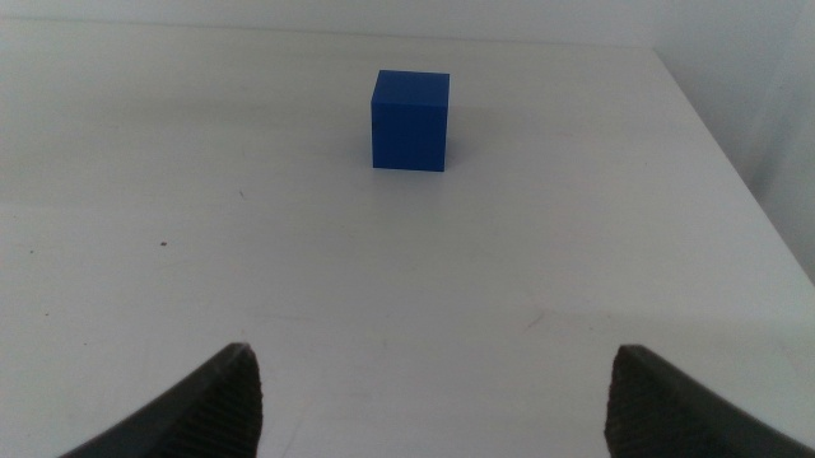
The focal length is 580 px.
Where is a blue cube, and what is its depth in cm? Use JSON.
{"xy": [410, 117], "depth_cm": 38.4}
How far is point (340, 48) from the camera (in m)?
0.595
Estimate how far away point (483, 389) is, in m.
0.271
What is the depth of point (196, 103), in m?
0.488
